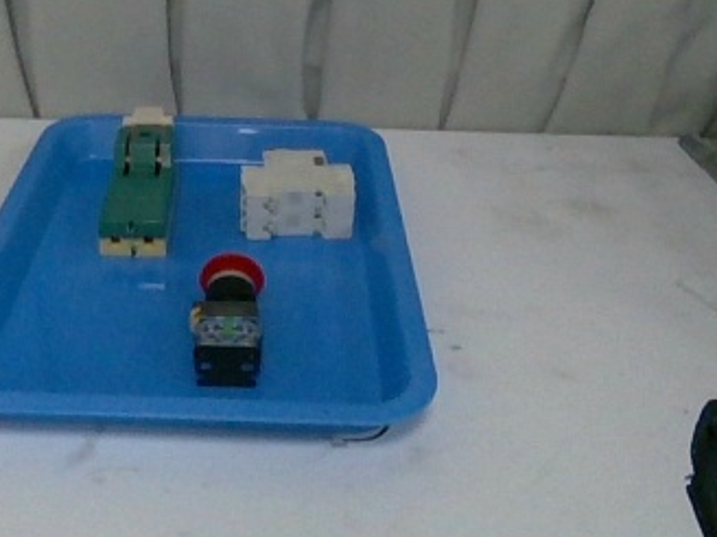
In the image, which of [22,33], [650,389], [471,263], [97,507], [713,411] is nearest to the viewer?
[713,411]

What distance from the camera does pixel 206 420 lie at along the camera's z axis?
0.418 meters

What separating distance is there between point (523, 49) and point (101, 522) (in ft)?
1.620

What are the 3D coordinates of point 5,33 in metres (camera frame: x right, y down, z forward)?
(-0.285, -0.190, 0.666)

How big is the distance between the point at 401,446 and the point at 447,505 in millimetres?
40

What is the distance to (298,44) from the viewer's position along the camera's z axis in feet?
2.263

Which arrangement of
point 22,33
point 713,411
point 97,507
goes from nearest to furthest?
point 713,411
point 97,507
point 22,33

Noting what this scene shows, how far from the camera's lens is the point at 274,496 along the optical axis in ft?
1.384

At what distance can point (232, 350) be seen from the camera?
460mm

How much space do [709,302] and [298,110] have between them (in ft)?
1.127

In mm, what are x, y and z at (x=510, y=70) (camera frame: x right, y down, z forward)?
(122, -161, 720)

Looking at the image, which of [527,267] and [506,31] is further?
[506,31]

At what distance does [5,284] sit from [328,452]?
0.222m

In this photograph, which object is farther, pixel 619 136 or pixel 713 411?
pixel 619 136

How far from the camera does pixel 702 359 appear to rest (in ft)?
1.773

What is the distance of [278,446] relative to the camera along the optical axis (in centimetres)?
44.8

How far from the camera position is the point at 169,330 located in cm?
51.1

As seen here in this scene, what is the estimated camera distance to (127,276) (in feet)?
1.809

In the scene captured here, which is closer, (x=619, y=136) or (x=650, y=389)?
(x=650, y=389)

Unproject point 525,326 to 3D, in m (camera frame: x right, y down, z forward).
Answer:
(0.099, 0.034, 0.549)

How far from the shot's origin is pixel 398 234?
22.41 inches

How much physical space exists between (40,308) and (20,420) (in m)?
0.096

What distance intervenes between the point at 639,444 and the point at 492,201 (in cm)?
24.1
